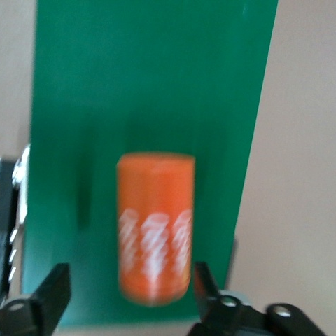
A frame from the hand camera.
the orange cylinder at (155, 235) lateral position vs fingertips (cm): right by 1.3
